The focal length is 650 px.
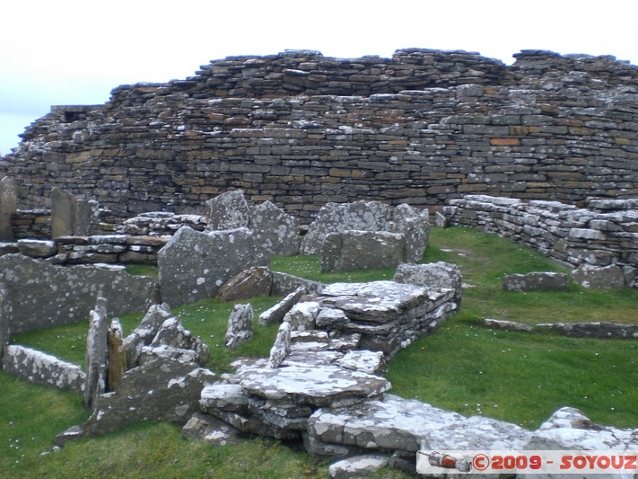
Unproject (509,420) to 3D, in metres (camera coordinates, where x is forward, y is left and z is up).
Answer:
(5.39, -1.58, -1.50)

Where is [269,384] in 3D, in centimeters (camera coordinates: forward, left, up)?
(524, 39, -116)

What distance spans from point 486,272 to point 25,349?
744 centimetres

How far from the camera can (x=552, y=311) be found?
28.5ft

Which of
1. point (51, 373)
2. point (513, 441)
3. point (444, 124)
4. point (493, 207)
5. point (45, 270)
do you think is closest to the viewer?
point (513, 441)

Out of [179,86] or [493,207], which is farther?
[179,86]

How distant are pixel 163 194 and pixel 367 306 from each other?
45.0 ft

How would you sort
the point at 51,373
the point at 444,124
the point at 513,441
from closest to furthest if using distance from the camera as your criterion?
the point at 513,441
the point at 51,373
the point at 444,124

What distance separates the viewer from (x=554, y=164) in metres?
18.4

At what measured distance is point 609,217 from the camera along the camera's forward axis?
10.5m

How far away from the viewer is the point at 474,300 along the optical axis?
30.5 ft

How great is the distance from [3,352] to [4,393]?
2.45 feet

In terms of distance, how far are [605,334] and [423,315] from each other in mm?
2264

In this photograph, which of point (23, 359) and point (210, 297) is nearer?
point (23, 359)

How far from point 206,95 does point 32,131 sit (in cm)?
943

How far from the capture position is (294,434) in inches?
202

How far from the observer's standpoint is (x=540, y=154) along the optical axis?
60.3 ft

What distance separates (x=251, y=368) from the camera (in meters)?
5.80

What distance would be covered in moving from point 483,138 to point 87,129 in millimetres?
12693

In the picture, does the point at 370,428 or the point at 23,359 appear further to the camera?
the point at 23,359

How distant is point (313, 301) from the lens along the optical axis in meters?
7.18

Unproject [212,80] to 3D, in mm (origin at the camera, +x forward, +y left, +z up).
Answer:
(21371, 3479, 5178)

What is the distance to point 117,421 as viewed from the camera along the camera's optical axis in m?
5.57
